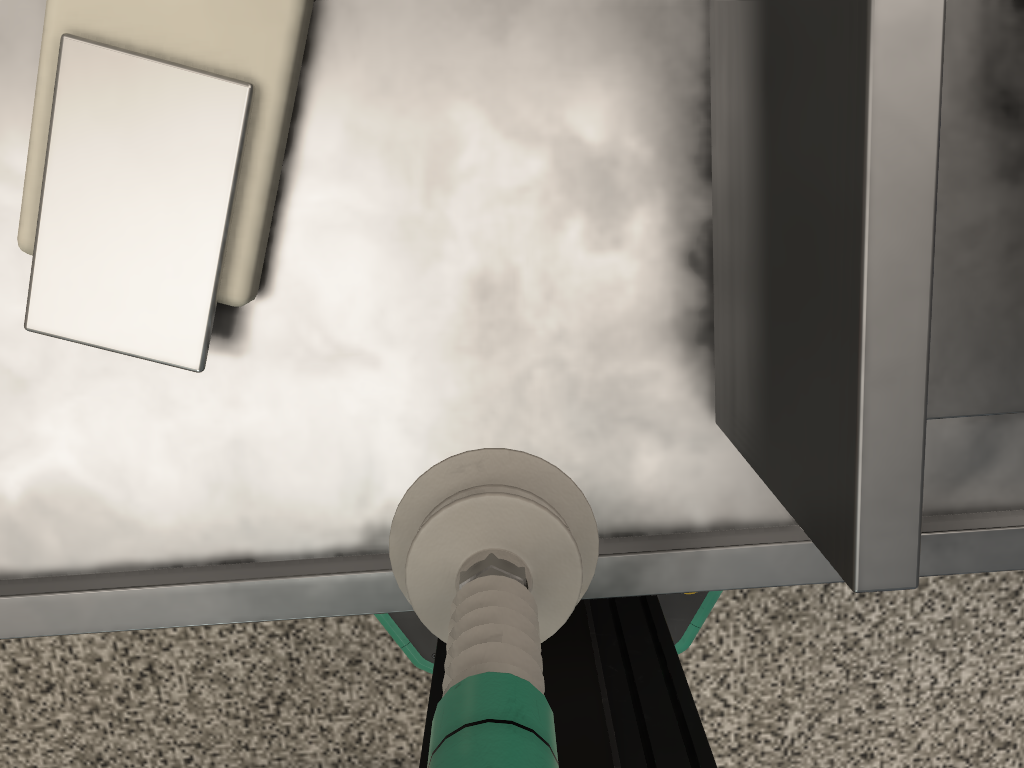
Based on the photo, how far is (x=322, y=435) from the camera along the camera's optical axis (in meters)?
0.537

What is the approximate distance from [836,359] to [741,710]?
1.396m

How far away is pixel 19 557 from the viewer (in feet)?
1.821

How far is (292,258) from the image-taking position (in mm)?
511

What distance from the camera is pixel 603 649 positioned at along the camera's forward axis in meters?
0.989

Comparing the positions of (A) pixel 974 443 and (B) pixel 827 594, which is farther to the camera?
(B) pixel 827 594

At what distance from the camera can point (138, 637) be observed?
4.959 ft

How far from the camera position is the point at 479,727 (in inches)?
4.50

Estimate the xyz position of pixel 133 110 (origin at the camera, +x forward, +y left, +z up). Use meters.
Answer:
(0.454, 0.196, 0.142)

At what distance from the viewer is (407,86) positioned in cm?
48.8

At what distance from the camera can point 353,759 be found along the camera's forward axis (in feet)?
5.165

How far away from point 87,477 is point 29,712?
127.5cm

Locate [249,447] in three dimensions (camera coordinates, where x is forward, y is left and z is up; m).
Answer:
(0.539, 0.162, -0.039)

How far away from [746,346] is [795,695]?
129.6 cm

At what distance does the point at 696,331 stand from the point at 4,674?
1513 mm

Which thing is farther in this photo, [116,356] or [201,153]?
[116,356]

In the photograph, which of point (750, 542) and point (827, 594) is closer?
point (750, 542)

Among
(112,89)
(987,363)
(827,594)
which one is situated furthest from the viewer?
(827,594)

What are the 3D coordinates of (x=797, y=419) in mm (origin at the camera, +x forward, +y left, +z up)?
(375, -122, -15)

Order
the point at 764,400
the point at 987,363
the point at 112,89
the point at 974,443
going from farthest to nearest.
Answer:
the point at 974,443, the point at 987,363, the point at 112,89, the point at 764,400

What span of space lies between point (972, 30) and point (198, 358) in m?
0.453

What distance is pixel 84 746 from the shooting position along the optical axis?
5.129ft

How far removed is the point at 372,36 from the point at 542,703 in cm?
43.6
